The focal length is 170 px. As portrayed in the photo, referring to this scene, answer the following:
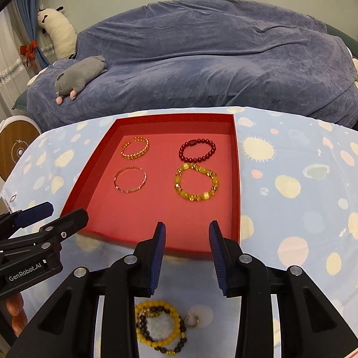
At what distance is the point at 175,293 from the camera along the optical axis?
0.561 feet

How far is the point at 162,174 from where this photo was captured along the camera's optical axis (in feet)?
0.93

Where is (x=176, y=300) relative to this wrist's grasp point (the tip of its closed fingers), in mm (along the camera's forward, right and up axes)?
(38, -12, -102)

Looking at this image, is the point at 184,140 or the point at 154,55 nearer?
the point at 184,140

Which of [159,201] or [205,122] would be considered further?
[205,122]

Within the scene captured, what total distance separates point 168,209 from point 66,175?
0.26 meters

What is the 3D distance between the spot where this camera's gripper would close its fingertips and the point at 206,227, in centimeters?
9.6

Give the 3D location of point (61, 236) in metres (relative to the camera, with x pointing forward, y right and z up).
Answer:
(0.106, -0.094, -0.044)

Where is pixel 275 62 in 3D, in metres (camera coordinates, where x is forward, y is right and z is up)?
(0.718, 0.559, 0.707)

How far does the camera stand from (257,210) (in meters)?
0.22

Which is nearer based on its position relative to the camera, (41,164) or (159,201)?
(159,201)

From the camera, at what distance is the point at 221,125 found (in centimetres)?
30.4

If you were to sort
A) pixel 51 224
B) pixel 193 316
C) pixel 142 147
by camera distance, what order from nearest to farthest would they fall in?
pixel 51 224 → pixel 193 316 → pixel 142 147

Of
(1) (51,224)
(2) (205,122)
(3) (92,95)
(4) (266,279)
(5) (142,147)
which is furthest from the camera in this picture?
(3) (92,95)

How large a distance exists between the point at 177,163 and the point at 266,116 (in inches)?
9.83

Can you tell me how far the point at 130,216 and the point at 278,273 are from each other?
216 mm

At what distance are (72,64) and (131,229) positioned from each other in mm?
1543

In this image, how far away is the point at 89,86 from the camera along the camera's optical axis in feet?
2.80

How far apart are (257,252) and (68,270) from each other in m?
0.28

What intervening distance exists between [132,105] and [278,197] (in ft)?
2.66

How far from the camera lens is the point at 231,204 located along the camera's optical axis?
0.23 meters

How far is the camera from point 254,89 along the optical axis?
2.181 feet

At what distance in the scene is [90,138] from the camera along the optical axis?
1.304ft

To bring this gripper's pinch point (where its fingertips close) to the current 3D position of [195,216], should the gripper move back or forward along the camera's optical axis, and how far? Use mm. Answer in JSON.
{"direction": "forward", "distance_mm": 102}

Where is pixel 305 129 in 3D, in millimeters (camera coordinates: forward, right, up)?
(308, 295, 120)

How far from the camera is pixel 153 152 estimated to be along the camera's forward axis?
320 millimetres

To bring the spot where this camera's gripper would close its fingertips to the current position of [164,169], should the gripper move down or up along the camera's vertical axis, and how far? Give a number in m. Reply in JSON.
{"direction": "up", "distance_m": 0.056}
